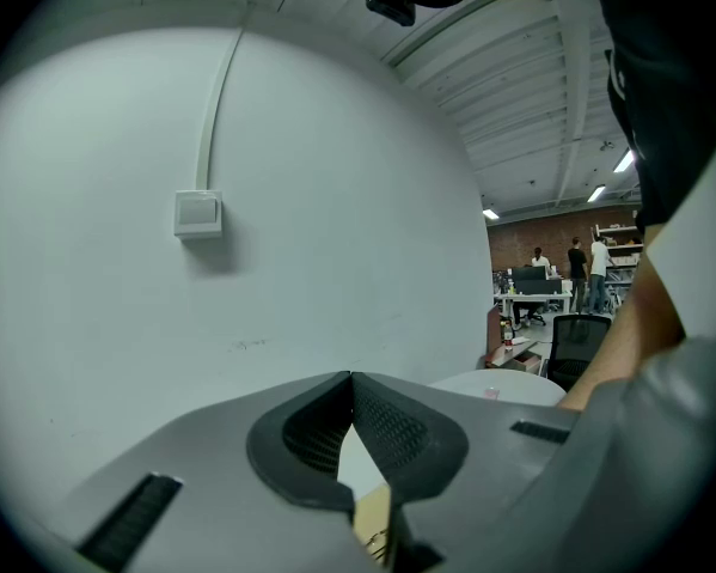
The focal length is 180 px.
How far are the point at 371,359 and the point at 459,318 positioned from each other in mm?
700

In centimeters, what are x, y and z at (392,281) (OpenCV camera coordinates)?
(11.8, -1.6, 61.0)

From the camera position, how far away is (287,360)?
385 mm

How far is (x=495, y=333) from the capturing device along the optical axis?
1.530 meters

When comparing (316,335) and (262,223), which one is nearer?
(262,223)

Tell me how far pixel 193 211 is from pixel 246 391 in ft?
1.249

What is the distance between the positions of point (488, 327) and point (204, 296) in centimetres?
188.3

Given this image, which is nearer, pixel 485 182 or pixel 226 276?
pixel 226 276

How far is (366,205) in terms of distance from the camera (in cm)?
55.2

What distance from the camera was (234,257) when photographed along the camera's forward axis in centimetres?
32.6

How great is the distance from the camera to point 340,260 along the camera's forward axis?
48.3 centimetres

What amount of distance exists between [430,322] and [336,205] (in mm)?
610

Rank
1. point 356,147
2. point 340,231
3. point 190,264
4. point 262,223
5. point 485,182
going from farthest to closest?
point 485,182 → point 356,147 → point 340,231 → point 262,223 → point 190,264

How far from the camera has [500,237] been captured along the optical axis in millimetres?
4990

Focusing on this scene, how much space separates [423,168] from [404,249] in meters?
0.529

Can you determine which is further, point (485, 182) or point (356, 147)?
point (485, 182)

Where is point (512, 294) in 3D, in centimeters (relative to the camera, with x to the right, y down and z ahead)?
(294.2, 16.7, 286.1)

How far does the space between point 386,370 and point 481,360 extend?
4.030 ft

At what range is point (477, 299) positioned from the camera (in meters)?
1.200

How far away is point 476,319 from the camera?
1180 millimetres

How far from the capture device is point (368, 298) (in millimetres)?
541

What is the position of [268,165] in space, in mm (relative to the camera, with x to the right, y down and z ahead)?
(-219, -298, 365)

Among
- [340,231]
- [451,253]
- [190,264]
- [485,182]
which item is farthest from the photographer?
[485,182]
